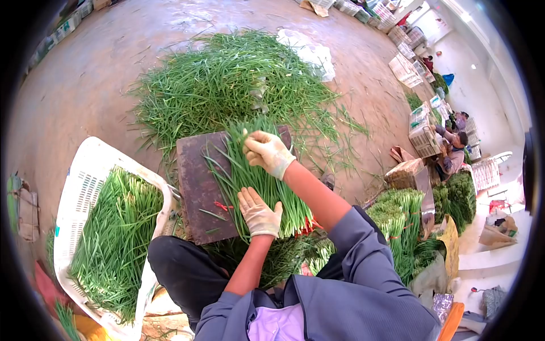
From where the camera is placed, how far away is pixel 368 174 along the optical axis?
1.164 meters

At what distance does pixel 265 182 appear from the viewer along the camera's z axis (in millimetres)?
550

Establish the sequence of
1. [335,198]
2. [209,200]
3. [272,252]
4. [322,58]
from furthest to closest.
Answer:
[322,58]
[272,252]
[209,200]
[335,198]

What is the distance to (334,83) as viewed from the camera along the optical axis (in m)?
1.301

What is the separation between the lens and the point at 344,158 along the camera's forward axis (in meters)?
1.105

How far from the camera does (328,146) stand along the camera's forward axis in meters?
1.092

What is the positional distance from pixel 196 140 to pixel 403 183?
1.350 metres

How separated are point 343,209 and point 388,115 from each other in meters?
1.799

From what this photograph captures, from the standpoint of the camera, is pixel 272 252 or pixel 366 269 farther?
pixel 272 252

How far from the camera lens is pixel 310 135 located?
105.0 cm

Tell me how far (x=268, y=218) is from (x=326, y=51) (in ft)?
4.794

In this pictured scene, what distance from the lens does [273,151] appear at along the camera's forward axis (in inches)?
15.61

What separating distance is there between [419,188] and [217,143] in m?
1.312

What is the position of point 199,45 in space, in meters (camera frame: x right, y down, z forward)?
(-0.526, -0.931, 0.962)

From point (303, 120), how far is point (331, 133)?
22.1 centimetres

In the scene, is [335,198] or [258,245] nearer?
[335,198]

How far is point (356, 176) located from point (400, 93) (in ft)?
6.426

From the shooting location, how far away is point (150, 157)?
74.9 centimetres

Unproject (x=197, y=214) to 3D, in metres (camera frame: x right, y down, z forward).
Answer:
(-0.235, 0.136, 0.510)

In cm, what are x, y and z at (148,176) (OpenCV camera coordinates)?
(-35.7, 1.5, 41.9)

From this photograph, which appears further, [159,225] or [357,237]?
[159,225]

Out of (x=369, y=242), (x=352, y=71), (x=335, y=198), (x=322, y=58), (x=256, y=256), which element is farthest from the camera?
(x=352, y=71)

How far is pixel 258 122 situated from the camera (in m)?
0.621
